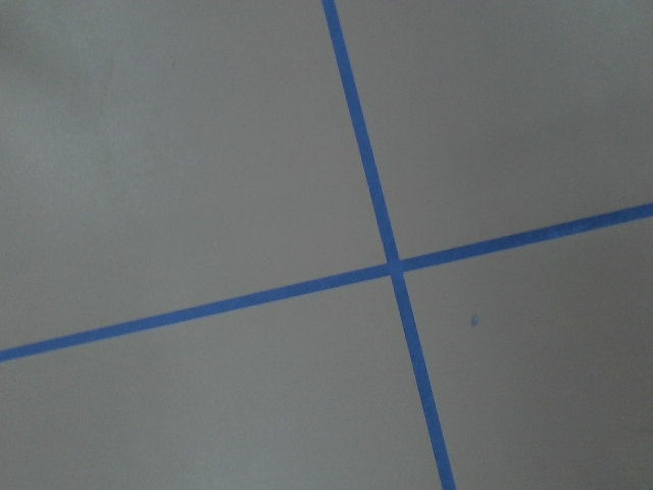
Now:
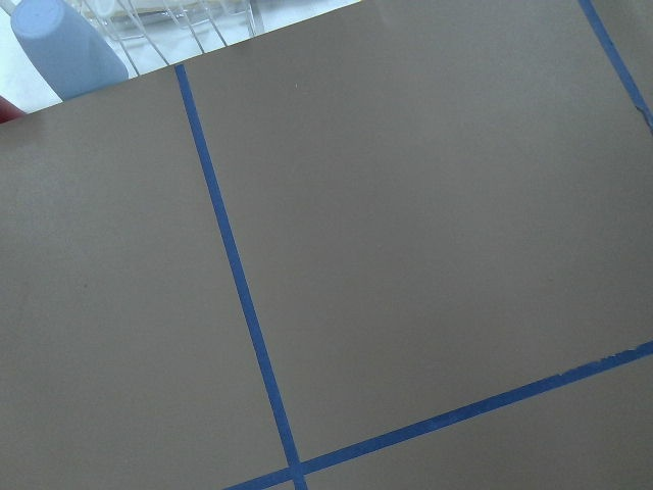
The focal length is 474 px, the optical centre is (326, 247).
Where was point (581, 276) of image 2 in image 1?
out of view
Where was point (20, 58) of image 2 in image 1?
out of view
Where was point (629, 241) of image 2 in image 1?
out of view
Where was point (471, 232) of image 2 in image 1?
out of view
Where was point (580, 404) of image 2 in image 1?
out of view
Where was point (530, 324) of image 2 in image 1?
out of view
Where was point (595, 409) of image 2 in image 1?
out of view
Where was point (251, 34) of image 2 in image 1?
out of view
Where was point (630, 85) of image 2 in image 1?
out of view
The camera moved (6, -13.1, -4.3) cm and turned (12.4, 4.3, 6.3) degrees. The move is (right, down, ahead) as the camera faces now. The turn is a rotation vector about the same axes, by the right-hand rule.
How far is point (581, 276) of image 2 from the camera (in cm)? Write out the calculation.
In image 1: out of view, so can't triangulate
Depth ≈ 41.2 cm
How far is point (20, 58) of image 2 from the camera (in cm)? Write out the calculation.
In image 1: out of view, so can't triangulate
Depth ≈ 57.9 cm
